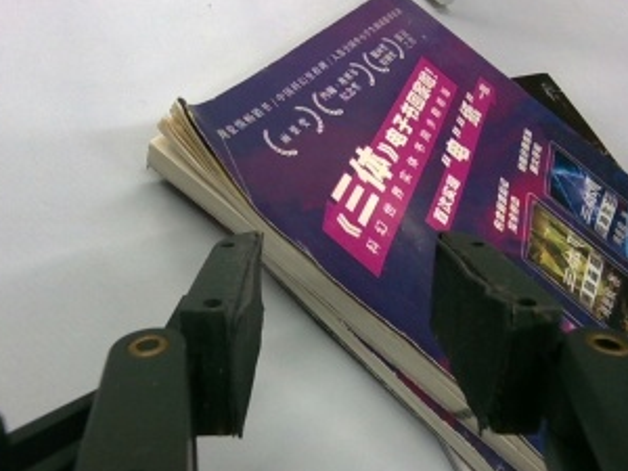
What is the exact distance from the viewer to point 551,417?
0.069 meters

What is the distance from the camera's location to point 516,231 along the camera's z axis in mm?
188

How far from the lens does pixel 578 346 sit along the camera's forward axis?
0.215 ft

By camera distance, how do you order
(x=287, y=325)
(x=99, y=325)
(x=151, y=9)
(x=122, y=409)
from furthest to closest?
1. (x=151, y=9)
2. (x=287, y=325)
3. (x=99, y=325)
4. (x=122, y=409)

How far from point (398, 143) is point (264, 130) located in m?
0.058

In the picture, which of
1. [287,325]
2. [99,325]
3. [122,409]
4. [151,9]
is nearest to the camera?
[122,409]

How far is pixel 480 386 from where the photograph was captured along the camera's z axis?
0.079m

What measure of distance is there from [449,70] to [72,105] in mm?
174

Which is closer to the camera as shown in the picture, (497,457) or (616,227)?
(497,457)

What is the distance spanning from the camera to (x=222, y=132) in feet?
0.505

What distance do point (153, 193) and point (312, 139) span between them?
2.38 inches

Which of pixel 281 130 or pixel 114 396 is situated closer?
pixel 114 396

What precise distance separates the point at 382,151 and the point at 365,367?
83 mm

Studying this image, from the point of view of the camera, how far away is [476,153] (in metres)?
0.204

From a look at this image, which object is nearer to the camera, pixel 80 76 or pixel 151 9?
pixel 80 76

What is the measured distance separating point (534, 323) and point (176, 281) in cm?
10.9

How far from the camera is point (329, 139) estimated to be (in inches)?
6.79

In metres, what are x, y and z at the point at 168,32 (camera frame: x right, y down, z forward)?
(-0.064, -0.090, 0.199)

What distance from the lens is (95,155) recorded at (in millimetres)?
157

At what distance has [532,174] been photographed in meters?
0.213

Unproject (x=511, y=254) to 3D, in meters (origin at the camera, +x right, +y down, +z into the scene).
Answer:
(0.078, 0.007, 0.180)

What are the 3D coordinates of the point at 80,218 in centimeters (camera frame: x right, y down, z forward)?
(-7.5, -0.5, 14.4)

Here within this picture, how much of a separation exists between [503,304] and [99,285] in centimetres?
11.4
